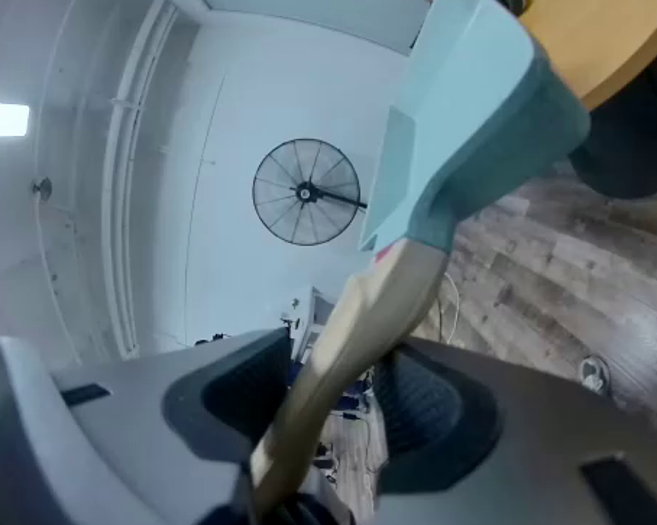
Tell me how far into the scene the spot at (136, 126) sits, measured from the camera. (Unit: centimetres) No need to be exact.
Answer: 140 centimetres
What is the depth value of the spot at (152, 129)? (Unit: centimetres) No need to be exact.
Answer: 167 centimetres
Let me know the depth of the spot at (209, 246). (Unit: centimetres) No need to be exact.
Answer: 216 centimetres
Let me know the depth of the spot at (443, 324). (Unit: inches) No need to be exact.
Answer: 50 inches
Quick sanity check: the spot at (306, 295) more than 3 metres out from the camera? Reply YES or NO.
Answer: NO
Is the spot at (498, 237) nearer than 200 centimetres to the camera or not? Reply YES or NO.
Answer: YES
